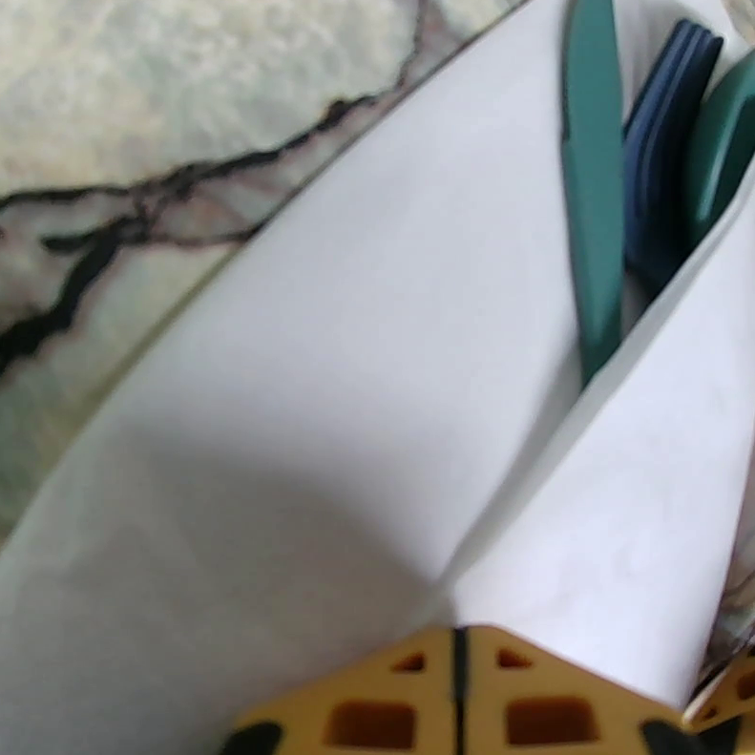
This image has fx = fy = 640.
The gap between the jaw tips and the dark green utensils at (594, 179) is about 7.5cm.
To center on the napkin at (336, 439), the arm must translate left.
